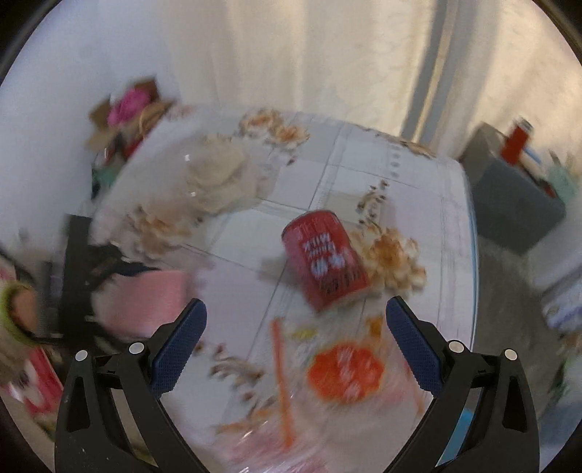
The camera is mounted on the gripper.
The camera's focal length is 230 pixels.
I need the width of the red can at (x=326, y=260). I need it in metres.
I'd say 0.052 metres.
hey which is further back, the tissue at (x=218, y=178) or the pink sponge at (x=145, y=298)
That would be the tissue.
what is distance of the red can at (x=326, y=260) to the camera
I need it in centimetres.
Roughly 16.8 centimetres.
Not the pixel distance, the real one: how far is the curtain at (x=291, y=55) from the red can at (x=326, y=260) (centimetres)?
Just about 99.0 centimetres.
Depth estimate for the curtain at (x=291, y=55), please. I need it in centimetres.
73.5 centimetres or so.
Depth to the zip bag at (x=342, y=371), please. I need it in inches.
Depth: 7.1 inches.
